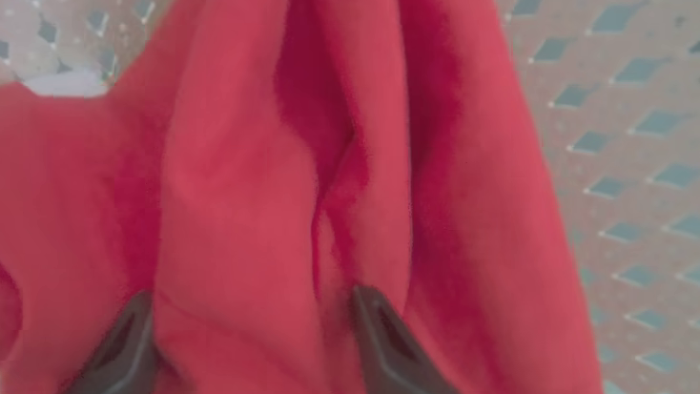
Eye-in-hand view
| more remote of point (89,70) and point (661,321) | Point (89,70) |
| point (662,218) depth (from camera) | 5 in |
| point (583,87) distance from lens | 5 in |
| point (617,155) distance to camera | 5 in |
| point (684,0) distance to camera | 4 in |
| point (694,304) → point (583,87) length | 2 in |
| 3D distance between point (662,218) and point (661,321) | 1 in |
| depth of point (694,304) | 5 in |
